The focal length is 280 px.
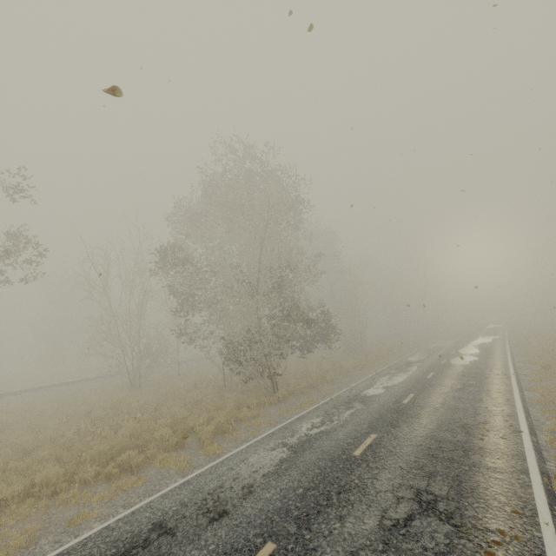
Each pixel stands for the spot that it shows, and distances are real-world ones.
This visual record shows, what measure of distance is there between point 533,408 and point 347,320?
22.7 m

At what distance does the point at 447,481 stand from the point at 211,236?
18.5 meters

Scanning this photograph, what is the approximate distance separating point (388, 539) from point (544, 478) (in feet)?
12.8

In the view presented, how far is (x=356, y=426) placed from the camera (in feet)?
30.9

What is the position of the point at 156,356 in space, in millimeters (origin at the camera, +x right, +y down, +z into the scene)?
(-9999, 6487, 22938)

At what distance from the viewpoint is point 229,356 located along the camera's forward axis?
1709 cm

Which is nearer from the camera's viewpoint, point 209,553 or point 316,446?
point 209,553

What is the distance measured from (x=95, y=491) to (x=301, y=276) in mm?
18993

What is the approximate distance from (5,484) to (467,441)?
13.4 metres

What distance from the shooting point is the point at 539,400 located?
10.4 metres

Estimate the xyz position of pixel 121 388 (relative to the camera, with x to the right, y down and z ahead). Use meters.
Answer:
(-13.08, 9.24, 23.19)

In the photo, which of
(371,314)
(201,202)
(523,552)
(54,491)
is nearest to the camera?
(523,552)

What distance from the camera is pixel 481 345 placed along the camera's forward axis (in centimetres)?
2603

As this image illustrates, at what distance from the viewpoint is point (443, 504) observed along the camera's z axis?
5.21 m

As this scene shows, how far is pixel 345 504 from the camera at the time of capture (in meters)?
5.45

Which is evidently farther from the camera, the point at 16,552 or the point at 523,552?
the point at 16,552

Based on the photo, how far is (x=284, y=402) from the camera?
47.4 ft

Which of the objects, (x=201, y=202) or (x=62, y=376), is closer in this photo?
(x=201, y=202)

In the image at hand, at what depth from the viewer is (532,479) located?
5.80 metres

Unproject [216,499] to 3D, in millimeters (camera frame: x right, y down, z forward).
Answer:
(-1354, 4887, 6145)

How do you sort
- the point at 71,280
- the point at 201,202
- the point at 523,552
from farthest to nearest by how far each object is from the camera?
the point at 71,280 > the point at 201,202 > the point at 523,552
